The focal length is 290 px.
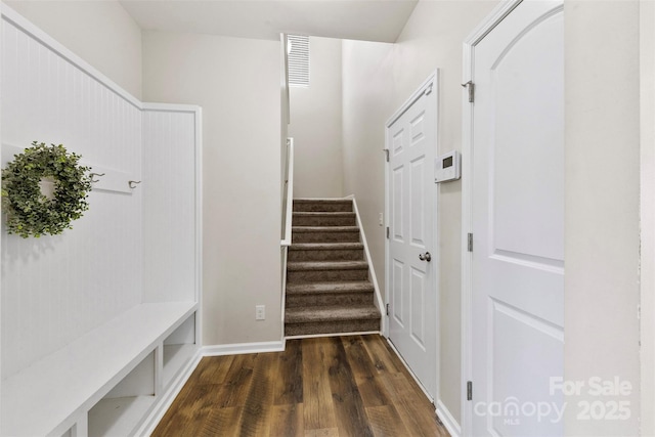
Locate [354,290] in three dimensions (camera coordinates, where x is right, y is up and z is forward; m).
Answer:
(0.28, -0.73, 2.89)

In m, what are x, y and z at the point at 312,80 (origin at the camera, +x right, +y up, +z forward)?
(-0.26, 2.40, 4.94)

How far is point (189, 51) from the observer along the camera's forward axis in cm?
230

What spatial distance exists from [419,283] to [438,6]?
66.8 inches

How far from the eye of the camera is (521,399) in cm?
107

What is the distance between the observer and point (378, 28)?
7.19ft

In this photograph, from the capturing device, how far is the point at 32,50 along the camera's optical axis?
50.9 inches

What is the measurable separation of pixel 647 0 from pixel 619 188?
23 centimetres

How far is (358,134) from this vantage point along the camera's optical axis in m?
3.76

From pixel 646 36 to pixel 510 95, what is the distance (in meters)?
0.88

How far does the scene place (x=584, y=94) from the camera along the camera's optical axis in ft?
1.42

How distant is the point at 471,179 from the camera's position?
1360 millimetres

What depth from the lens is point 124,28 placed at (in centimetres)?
203

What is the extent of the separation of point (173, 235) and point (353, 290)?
172 cm

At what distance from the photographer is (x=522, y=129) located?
1065 millimetres

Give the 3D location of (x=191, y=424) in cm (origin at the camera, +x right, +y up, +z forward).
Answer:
(-74, -112, 155)

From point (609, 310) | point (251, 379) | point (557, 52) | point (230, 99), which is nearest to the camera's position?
point (609, 310)

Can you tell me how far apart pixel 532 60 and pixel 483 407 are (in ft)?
4.71

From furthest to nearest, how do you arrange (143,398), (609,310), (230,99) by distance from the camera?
(230,99), (143,398), (609,310)

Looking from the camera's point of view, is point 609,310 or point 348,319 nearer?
point 609,310

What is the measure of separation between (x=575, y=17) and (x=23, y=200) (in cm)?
180

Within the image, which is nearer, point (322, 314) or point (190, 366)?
point (190, 366)

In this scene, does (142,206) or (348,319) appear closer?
(142,206)
